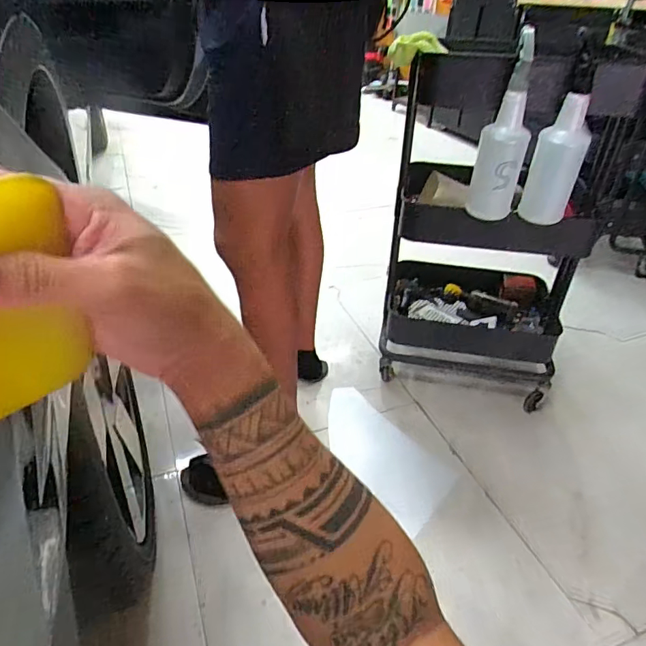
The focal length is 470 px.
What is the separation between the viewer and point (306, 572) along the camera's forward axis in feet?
0.820

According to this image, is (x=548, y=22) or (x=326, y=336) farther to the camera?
(x=326, y=336)

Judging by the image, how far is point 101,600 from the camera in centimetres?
73.2

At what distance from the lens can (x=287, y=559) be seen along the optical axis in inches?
9.88

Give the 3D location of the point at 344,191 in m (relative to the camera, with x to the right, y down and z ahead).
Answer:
(0.072, -0.443, 1.580)

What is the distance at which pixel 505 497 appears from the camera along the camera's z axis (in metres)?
1.056

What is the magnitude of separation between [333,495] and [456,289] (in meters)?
1.181

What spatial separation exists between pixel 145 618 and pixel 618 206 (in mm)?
1941

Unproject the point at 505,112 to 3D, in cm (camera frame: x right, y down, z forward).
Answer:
(32.4, -37.5, 83.7)

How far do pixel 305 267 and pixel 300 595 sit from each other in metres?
0.922

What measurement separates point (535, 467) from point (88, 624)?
2.997 feet

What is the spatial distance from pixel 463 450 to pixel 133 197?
1938 millimetres

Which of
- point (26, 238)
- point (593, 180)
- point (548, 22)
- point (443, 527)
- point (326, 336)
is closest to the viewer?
point (26, 238)

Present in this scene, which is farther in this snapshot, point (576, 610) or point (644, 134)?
point (644, 134)

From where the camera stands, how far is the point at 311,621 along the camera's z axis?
258mm

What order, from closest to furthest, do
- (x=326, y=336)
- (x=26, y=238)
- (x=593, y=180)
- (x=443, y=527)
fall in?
1. (x=26, y=238)
2. (x=443, y=527)
3. (x=593, y=180)
4. (x=326, y=336)

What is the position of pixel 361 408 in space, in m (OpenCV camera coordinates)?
(0.096, 0.213, 1.171)

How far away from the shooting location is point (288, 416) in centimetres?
24.7

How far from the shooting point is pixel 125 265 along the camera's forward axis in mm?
186

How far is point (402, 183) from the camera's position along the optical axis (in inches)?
43.28

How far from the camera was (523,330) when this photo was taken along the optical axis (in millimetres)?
1289

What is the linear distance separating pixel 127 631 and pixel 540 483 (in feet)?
2.791

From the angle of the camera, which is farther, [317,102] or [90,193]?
[317,102]
